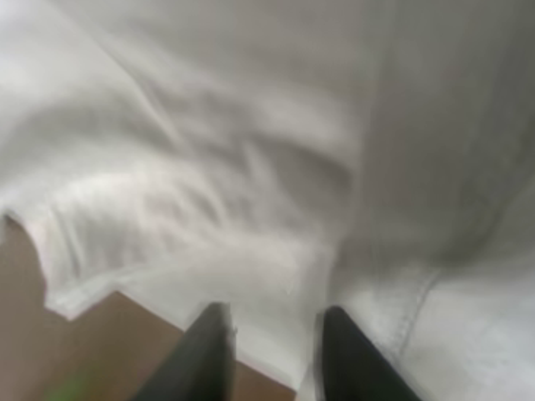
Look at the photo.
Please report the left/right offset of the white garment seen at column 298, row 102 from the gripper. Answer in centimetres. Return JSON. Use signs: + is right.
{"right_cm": 0.6}
